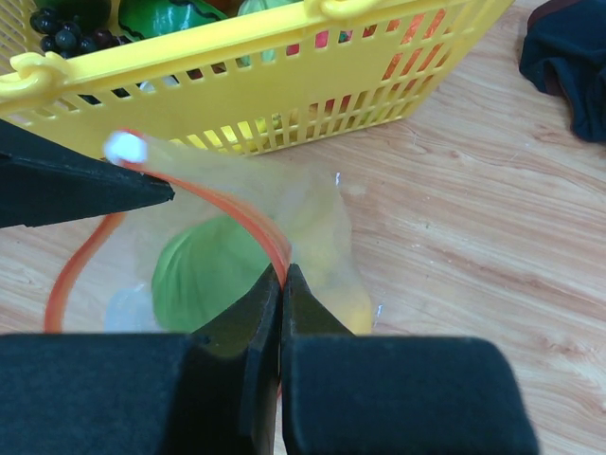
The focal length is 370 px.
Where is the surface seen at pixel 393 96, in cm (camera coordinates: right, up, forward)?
(8.6, 11.8, 33.8)

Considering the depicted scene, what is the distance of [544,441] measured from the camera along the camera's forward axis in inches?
13.91

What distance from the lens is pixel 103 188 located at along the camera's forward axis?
15.0 cm

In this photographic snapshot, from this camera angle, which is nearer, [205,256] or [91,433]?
[91,433]

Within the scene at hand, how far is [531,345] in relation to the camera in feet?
1.215

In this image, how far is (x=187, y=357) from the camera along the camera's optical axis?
34mm

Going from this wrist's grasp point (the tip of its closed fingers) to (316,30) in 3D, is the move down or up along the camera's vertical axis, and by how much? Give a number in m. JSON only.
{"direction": "up", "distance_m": 0.122}

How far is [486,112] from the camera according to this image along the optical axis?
1.380 feet

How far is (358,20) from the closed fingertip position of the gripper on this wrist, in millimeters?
141

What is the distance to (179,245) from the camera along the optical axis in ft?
0.730

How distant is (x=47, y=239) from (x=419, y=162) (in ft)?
1.396

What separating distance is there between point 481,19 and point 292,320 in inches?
9.94

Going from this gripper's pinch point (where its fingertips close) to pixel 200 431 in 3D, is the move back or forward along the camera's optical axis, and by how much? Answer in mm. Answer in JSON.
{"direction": "back", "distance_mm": 109}

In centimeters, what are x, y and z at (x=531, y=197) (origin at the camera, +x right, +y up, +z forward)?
(25.4, 3.0, 40.0)

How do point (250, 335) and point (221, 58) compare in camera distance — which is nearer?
point (250, 335)

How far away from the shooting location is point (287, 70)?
0.803ft

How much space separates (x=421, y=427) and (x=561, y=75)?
48.9 centimetres

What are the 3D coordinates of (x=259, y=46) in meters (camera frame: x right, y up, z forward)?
(-0.021, 0.095, 0.195)

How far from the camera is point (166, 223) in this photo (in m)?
0.404

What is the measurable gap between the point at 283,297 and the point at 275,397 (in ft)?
0.202

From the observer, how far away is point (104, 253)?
0.402 m

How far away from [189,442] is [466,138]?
445mm

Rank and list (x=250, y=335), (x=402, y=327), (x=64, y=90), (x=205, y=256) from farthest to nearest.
1. (x=402, y=327)
2. (x=205, y=256)
3. (x=64, y=90)
4. (x=250, y=335)

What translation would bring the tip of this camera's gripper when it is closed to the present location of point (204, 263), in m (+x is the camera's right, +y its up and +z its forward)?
(-0.053, -0.004, 0.078)

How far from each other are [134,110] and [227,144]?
0.115 m

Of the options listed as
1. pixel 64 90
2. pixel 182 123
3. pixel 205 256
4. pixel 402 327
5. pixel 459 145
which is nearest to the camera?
pixel 64 90

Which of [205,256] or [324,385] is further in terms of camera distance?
[205,256]
